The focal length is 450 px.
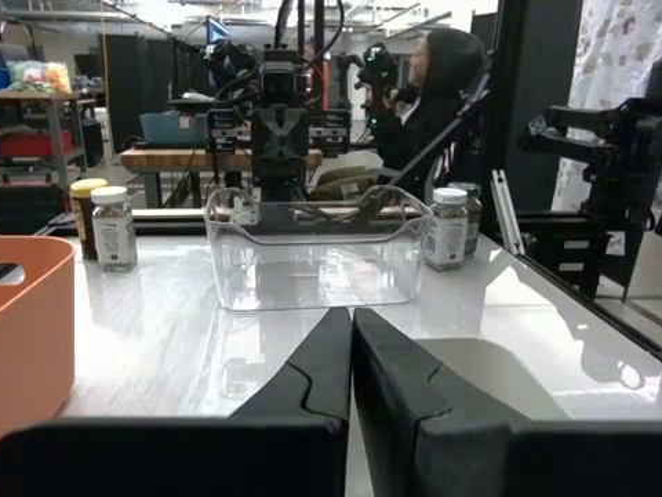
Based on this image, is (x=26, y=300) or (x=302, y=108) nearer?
(x=26, y=300)

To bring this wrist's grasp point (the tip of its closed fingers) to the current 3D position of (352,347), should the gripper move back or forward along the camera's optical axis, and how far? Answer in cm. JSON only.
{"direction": "back", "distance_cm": 2.5}

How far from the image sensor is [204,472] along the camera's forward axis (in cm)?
3.4

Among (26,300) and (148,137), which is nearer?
(26,300)

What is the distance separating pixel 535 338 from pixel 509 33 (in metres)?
0.477

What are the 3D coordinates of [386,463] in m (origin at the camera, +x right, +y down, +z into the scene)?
(0.009, 0.036, 0.074)

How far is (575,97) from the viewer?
2.731 metres

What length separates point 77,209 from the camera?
0.603m

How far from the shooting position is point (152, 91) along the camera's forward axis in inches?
190.27

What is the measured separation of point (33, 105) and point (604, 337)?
15.894ft

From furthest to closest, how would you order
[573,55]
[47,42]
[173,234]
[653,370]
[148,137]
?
1. [47,42]
2. [573,55]
3. [148,137]
4. [173,234]
5. [653,370]

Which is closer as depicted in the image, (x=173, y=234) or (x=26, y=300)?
(x=26, y=300)

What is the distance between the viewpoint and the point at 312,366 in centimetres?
7.2

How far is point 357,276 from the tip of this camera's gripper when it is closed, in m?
0.397

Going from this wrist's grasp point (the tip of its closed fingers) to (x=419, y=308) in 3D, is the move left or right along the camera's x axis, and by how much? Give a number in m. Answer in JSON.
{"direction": "right", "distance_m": 0.094}

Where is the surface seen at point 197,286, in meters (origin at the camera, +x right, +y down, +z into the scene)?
(-0.166, 0.047, 0.548)

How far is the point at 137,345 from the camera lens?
42.1 centimetres

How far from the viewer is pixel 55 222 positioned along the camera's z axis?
0.730 m

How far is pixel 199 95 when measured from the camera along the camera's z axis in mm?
2880

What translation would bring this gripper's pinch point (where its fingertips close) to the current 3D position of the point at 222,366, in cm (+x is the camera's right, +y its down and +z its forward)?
(-10.3, 8.5, 28.5)

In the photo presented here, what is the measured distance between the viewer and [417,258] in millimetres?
509

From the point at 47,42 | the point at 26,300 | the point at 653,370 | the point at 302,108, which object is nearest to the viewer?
the point at 26,300

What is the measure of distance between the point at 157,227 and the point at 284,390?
0.731 metres

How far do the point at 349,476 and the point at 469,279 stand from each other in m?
0.361

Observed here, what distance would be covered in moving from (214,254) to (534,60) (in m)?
3.320

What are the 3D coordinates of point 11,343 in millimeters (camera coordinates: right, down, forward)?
(-204, 60, 273)

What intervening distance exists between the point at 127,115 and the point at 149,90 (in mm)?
366
